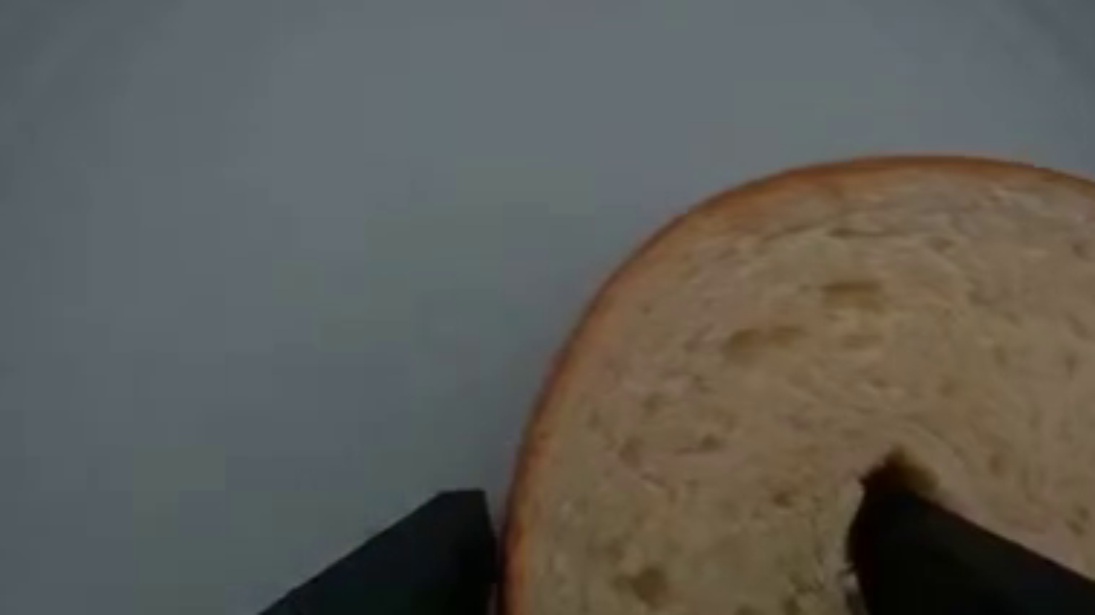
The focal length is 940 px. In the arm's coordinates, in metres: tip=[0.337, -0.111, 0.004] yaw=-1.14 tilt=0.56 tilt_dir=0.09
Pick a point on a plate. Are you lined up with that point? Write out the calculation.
Plate: pixel (105, 220)
Spot straight below the gripper: (688, 534)
Offset right in the image ≈ -0.068 m
Offset up in the image ≈ 0.036 m
Image right, in the arm's axes = (cos(yaw), sin(yaw)) = (cos(-1.14), sin(-1.14)) = (0.418, -0.909)
Image up, in the arm's axes = (-sin(yaw), cos(yaw)) = (0.909, 0.418)
Move = offset right · image right + offset up · image up = -0.068 · (0.418, -0.909) + 0.036 · (0.909, 0.418) = (0.004, 0.077) m
New position = tip + move = (0.337, -0.111) + (0.004, 0.077) = (0.341, -0.034) m
Length of the move = √(0.004² + 0.077²) = 0.077 m
Lined up (within 0.02 m)? 0.077 ≥ 0.02, so no
